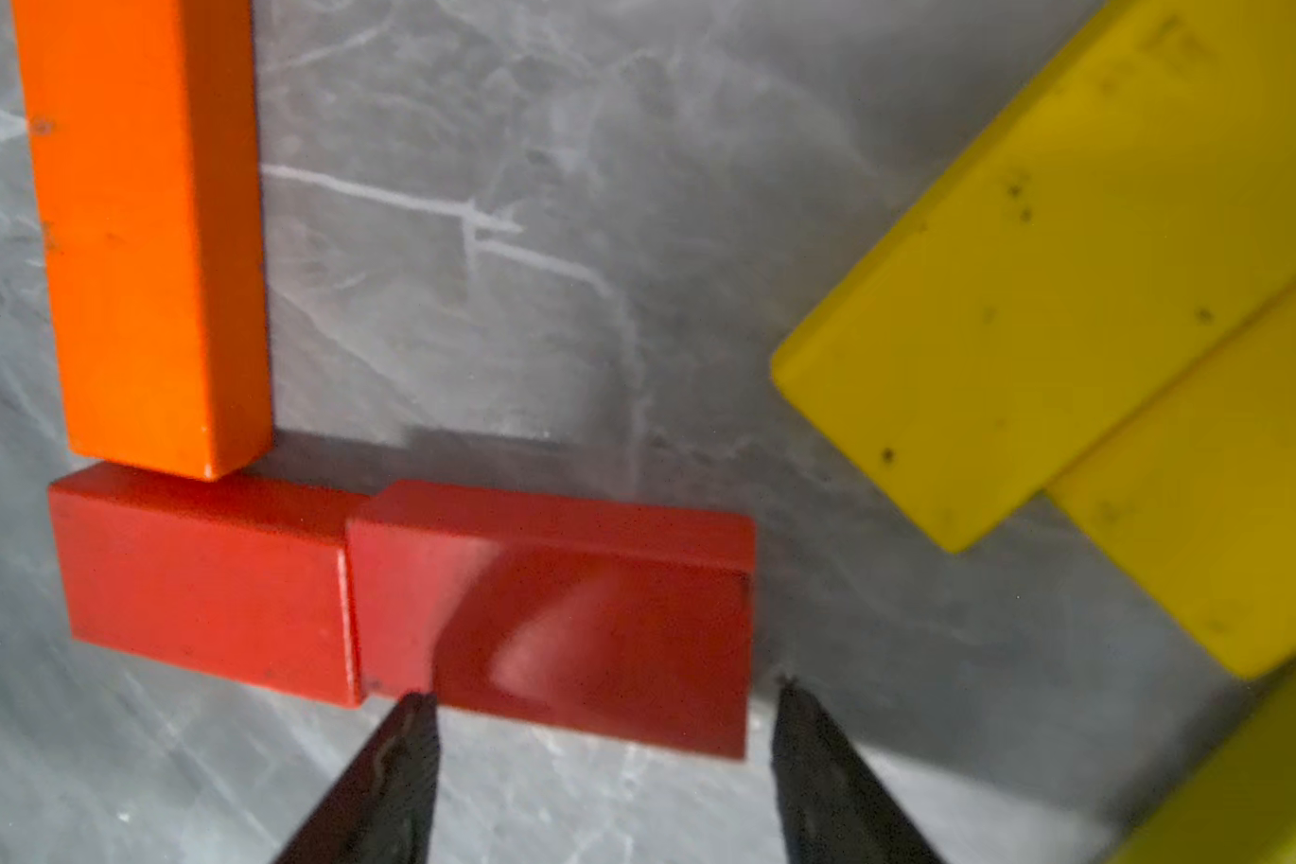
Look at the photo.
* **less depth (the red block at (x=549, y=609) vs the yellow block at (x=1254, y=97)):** yellow block
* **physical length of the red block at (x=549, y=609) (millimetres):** 59
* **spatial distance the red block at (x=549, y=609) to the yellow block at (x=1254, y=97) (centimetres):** 9.5
